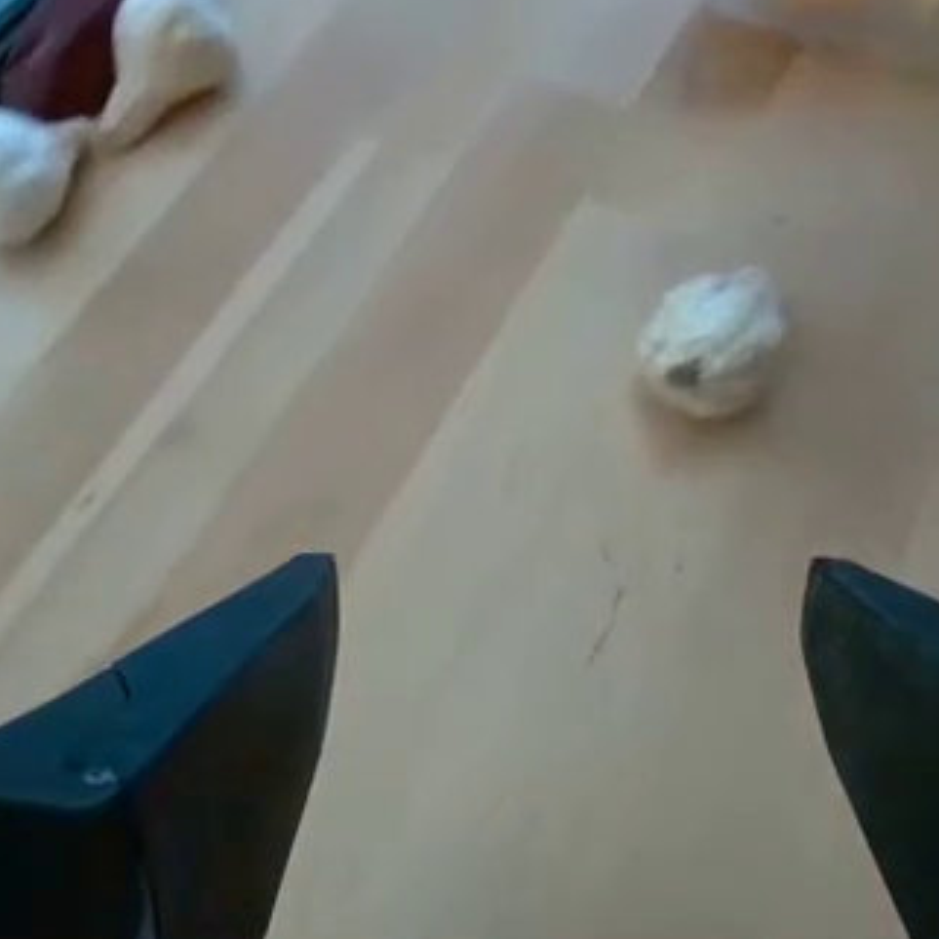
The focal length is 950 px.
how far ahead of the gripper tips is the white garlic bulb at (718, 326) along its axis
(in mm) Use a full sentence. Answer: For the fingertips to be even with the white garlic bulb at (718, 326), the arm must advance 167 mm.
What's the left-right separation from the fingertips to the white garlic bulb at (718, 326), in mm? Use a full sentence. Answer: The left-right offset of the white garlic bulb at (718, 326) with respect to the end effector is 62 mm right.
